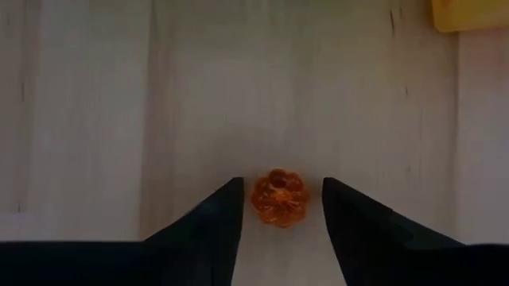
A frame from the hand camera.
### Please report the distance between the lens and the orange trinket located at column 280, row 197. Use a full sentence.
The distance from the camera to the orange trinket located at column 280, row 197 is 9.7 centimeters.

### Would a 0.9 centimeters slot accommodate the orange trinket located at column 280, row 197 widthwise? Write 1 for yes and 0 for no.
0

